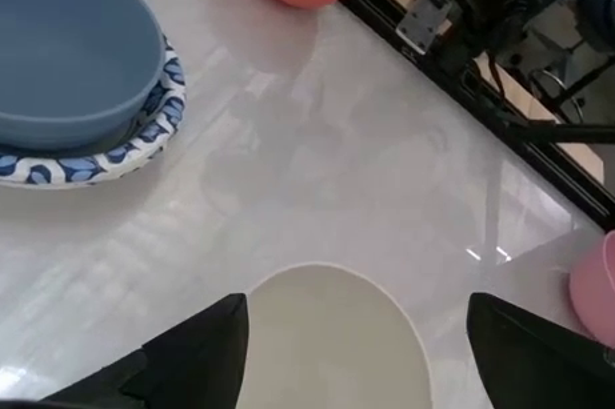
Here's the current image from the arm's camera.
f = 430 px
> Does pointing the jaws straight at the blue round bowl at [31, 69] require an upward or a downward shift in the gripper camera image?
Up.
> The blue round bowl at [31, 69] is on the left or the right of the end effector?
Left.
> How far does the hand need to go straight ahead to be even with the blue round bowl at [31, 69]?
25.0 cm.
